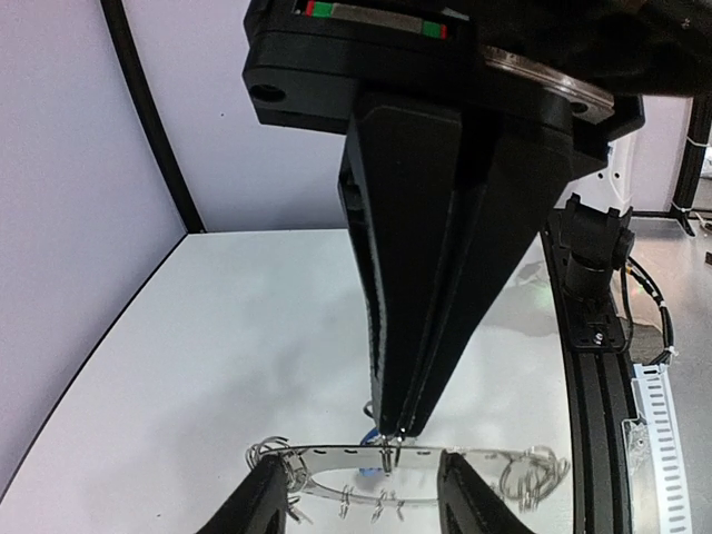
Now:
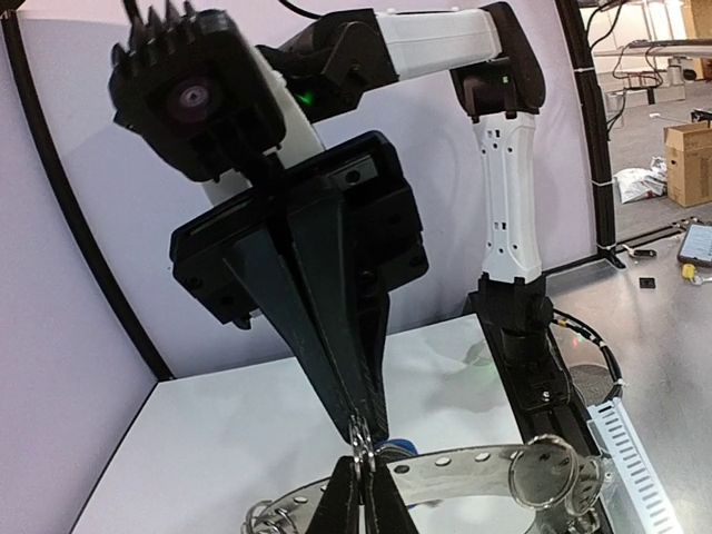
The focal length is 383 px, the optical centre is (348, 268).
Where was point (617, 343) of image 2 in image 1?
[674, 308]
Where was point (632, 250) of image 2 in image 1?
[704, 222]
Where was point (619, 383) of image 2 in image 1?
[669, 350]
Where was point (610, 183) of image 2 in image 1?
[705, 145]
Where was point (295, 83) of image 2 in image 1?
out of view
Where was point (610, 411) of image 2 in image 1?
[655, 375]
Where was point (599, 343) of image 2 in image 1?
[659, 302]
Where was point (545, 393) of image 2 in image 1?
[598, 335]
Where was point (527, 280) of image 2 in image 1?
[620, 214]
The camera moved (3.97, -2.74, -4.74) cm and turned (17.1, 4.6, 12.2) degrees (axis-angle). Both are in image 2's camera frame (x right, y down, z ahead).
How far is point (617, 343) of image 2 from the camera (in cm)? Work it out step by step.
In image 1: (674, 308)
Lens distortion: too large to triangulate
Estimated depth ≈ 44.8 cm
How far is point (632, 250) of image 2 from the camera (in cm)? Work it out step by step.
In image 1: (704, 222)
Lens distortion: too large to triangulate
Estimated depth ≈ 60.8 cm
